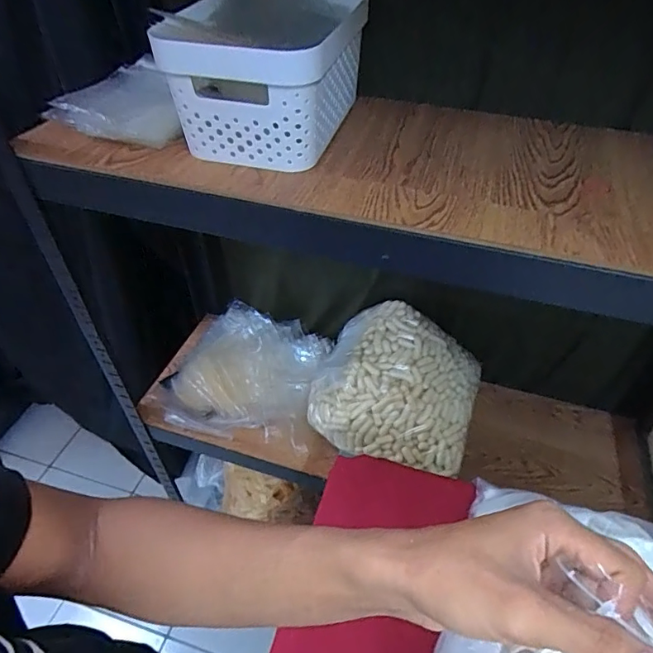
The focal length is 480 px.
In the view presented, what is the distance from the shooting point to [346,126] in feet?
2.067

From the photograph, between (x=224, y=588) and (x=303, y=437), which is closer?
(x=224, y=588)

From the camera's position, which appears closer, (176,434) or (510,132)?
(510,132)

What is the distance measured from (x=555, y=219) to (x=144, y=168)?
428 mm

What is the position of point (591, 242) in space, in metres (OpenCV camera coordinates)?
(0.241, -0.076, 0.430)

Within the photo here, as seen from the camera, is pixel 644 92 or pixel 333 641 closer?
pixel 333 641

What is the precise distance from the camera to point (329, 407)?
2.475 ft

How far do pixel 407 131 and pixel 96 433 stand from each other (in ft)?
4.473

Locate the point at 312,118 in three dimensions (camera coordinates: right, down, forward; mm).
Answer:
(-15, -214, 496)

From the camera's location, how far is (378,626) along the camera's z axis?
48.2 centimetres

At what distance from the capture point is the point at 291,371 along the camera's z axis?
901 mm

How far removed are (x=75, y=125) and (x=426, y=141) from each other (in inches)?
15.74

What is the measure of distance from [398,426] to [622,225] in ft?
1.309

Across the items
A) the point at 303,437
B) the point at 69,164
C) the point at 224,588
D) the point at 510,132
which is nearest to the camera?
the point at 224,588

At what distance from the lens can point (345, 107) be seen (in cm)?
62.0

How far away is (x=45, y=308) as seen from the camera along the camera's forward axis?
1.297 m

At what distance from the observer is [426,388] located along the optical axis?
0.734 meters

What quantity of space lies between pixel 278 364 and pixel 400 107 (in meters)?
0.481

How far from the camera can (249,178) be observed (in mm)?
518

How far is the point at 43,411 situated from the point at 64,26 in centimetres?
116.0

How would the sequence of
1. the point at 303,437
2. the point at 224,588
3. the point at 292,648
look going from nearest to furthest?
1. the point at 224,588
2. the point at 292,648
3. the point at 303,437

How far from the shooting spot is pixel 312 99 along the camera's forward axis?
48.0cm

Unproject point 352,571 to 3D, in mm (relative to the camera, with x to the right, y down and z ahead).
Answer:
(14, 128, 253)
